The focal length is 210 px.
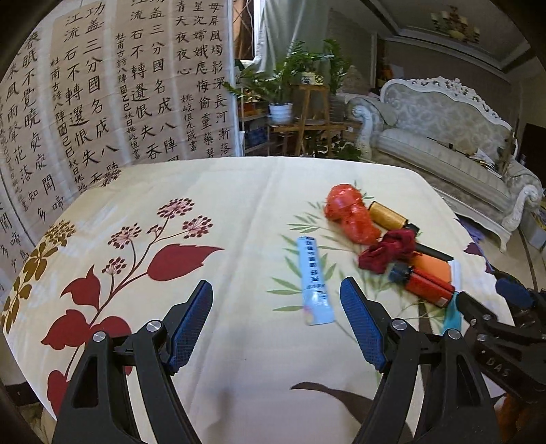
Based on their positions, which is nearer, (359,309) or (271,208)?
(359,309)

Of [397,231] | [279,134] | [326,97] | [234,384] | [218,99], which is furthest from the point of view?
[279,134]

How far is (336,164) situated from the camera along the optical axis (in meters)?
0.395

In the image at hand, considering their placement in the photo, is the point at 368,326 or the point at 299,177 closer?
the point at 368,326

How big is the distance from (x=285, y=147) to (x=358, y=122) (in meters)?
0.683

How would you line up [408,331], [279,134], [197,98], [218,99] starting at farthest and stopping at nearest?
[279,134] > [218,99] > [197,98] > [408,331]

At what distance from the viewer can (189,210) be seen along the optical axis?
276 mm

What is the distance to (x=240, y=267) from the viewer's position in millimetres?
198

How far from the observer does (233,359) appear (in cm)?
13.0

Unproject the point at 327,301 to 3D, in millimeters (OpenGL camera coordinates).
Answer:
(43, -60, -165)

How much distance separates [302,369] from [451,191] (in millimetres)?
1732

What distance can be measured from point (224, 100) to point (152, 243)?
1.022 meters

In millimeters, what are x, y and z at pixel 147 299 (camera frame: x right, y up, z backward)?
(-123, -66, -164)

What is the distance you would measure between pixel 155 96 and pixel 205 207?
818 millimetres

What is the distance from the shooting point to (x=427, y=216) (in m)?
0.258

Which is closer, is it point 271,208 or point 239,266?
point 239,266

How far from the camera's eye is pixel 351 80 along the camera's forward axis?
2736 mm

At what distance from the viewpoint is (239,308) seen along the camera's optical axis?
0.537 ft

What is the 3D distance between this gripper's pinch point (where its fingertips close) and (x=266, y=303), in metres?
0.047

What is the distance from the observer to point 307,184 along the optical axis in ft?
1.068

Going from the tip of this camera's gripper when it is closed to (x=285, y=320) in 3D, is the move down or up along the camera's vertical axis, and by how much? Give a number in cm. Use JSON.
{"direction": "down", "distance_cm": 3.7}

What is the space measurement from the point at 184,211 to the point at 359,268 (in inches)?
9.19

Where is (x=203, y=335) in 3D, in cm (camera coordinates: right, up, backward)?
(-5.7, -8.4, -14.3)

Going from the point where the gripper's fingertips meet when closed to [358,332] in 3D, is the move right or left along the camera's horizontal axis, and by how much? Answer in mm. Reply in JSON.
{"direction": "right", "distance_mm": 39}

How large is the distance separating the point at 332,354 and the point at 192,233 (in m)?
0.198

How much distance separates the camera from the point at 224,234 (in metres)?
0.236

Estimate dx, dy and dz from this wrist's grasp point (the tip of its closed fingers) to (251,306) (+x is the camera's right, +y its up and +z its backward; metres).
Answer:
(-0.020, -0.029, -0.036)
